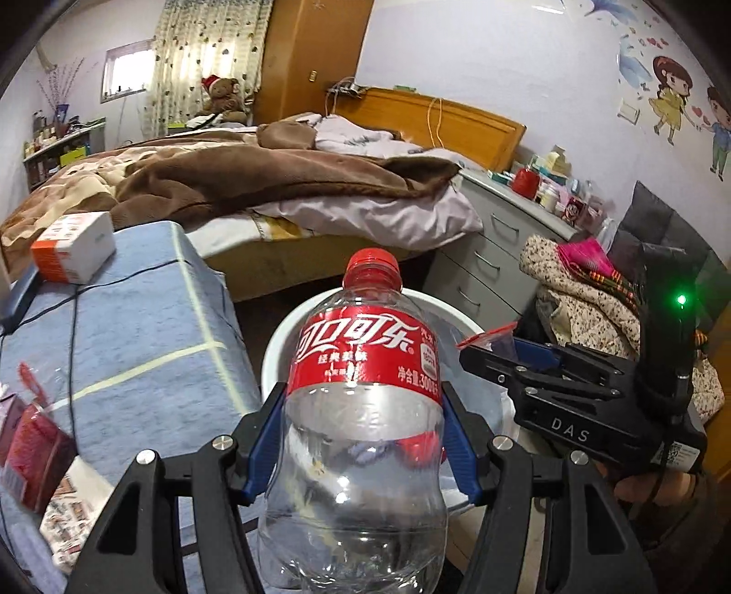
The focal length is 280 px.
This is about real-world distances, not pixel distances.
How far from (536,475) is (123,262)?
449 mm

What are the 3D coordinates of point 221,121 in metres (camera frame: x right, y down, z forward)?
(-1.137, -1.577, 1.669)

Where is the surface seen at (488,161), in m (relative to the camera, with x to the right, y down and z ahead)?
(0.537, -0.650, 0.975)

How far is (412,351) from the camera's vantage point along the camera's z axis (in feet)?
0.331

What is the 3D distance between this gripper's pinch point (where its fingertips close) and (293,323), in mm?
142

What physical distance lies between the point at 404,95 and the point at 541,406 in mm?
1699

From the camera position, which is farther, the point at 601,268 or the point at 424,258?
the point at 424,258

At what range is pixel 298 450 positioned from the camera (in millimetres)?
82

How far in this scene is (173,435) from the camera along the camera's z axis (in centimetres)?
16.0

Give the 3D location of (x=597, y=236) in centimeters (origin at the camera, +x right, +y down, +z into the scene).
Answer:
(85.3, -28.8, 71.8)

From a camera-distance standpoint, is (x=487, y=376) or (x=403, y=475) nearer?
(x=403, y=475)

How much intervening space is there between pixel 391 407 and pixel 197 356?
197 mm

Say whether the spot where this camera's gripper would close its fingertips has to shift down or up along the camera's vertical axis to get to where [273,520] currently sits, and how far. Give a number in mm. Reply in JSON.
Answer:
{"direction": "down", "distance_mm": 30}

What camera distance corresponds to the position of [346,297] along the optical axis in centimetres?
12.1

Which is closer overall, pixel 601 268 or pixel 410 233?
pixel 601 268

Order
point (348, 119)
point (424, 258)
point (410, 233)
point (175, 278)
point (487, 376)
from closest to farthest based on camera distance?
point (487, 376)
point (175, 278)
point (410, 233)
point (424, 258)
point (348, 119)

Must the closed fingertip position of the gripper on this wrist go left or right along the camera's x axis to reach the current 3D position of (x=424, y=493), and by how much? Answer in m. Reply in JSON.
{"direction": "right", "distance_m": 0.020}

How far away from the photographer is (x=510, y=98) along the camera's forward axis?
860mm

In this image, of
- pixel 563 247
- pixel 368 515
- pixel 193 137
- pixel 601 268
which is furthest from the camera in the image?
pixel 193 137

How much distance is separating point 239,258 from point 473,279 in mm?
700

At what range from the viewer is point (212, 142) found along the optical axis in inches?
43.55

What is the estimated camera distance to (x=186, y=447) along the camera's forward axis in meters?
0.157

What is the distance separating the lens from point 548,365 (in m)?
0.171

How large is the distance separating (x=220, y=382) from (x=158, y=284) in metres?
0.162

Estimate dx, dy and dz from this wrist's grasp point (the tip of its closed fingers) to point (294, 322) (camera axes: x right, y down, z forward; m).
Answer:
(-0.062, -0.029, 0.126)

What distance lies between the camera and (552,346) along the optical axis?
0.176m

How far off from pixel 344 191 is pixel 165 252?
475 millimetres
